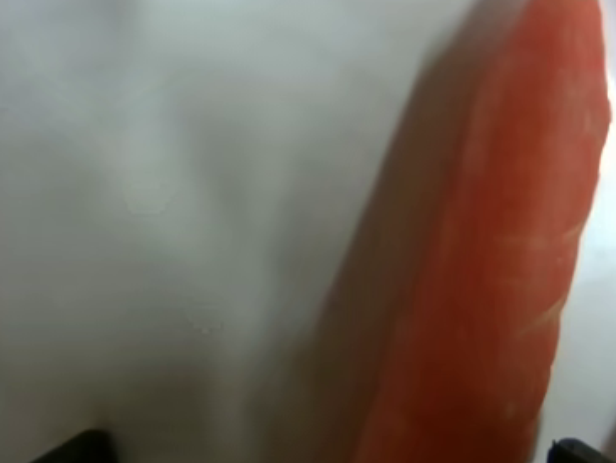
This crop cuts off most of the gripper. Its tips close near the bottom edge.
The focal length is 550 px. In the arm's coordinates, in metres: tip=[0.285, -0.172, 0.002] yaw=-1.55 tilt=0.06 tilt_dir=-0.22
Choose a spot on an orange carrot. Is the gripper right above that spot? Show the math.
Orange carrot: at (445, 440)
Where the gripper would land: (327, 444)
Gap right in the image ~ 0.017 m
Gap up in the image ~ 0.014 m
Image right, in the arm's axes = (cos(yaw), sin(yaw)) = (cos(-1.55), sin(-1.55)) = (0.021, -1.000)
Image up, in the arm's axes = (-sin(yaw), cos(yaw)) = (1.000, 0.021)
Move = gap right * image right + gap up * image up = 0.017 * (0.021, -1.000) + 0.014 * (1.000, 0.021) = (0.014, -0.017) m
Goal = tip + move = (0.285, -0.172) + (0.014, -0.017) = (0.299, -0.189) m
Distance to move = sqrt(0.014**2 + (-0.017)**2) = 0.022 m
Lined up (within 0.02 m)? 0.022 >= 0.02, so no
